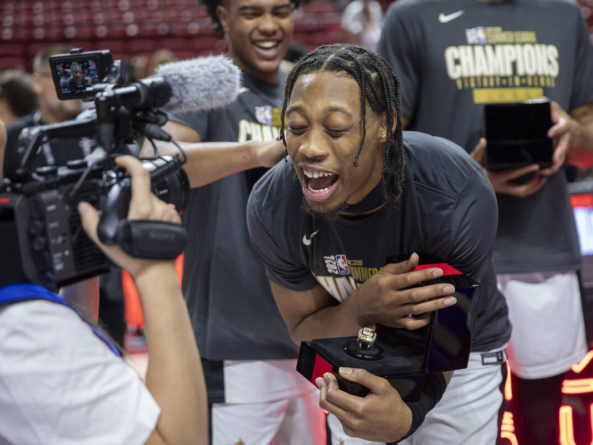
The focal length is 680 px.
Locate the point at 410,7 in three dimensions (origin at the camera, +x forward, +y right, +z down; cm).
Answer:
(216, 37, -69)

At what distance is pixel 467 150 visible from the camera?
6.95 feet

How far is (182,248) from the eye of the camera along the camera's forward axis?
43.8 inches

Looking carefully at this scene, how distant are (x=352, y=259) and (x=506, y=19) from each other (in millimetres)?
1054

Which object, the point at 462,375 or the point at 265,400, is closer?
the point at 462,375

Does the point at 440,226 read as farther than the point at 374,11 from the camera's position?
No

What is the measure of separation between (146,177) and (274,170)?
60cm

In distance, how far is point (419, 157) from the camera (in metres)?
1.55

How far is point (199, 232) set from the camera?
208 centimetres

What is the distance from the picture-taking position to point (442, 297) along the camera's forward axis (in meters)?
1.37

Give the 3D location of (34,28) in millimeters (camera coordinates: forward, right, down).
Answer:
(10573, -4069, -3006)

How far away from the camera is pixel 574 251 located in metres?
2.17

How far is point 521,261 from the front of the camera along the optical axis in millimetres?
2149

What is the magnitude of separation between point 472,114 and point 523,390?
1.02 metres

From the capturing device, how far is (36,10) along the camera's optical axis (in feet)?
37.3

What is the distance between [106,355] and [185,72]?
810 millimetres

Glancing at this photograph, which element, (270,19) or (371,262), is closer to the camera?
(371,262)

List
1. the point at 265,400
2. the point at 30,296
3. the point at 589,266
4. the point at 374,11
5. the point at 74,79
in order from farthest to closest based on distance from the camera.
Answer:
the point at 374,11 → the point at 589,266 → the point at 265,400 → the point at 74,79 → the point at 30,296

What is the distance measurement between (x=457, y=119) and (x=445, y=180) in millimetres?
655

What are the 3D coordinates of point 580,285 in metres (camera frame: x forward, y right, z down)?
(2.27, 0.96, 0.21)

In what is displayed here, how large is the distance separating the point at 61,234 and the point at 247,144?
32.9 inches

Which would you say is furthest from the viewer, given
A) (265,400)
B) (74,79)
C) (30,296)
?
(265,400)

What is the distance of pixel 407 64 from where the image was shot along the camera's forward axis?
214 cm
